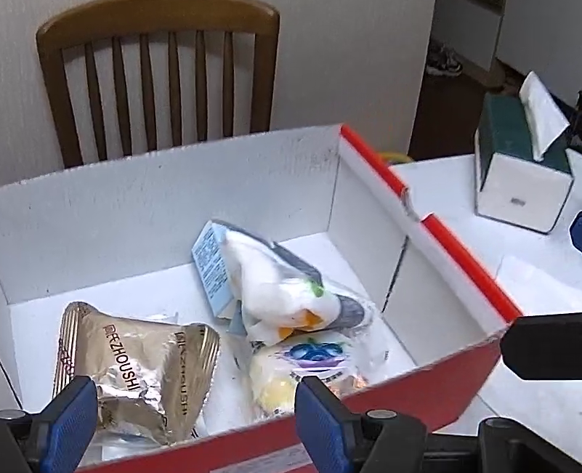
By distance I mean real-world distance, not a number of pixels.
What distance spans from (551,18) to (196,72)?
1894 millimetres

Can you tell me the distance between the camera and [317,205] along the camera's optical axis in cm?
45.1

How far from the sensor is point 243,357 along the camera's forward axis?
13.28 inches

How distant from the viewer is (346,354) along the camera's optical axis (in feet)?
1.05

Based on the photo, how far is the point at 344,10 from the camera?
1.15 meters

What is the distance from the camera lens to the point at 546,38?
7.227 ft

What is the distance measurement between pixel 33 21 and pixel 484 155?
2.629ft

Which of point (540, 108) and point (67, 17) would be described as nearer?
point (540, 108)

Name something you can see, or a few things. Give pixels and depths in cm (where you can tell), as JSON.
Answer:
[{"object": "wooden chair", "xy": [159, 13], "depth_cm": 93.2}, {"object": "tissue box", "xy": [523, 174], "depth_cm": 48.1}, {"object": "red-edged white cardboard box", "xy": [435, 394], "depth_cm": 27.8}, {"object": "small blue carton", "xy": [214, 261]}, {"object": "blueberry-print packet", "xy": [305, 362], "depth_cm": 31.2}, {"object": "silver foil snack bag", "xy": [131, 370], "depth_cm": 26.4}]

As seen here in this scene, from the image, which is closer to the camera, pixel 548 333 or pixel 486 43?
pixel 548 333

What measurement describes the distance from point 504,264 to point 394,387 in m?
0.27

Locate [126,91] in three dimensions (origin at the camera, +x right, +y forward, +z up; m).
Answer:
(-0.324, 1.037, 0.296)

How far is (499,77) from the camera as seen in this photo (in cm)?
259.7

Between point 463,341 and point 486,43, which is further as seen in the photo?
point 486,43

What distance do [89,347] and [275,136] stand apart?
20.2 cm

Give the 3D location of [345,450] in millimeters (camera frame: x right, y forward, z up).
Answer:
(12, 102, -42)

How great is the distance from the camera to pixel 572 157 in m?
0.65

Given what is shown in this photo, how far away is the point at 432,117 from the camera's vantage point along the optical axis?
7.744 ft
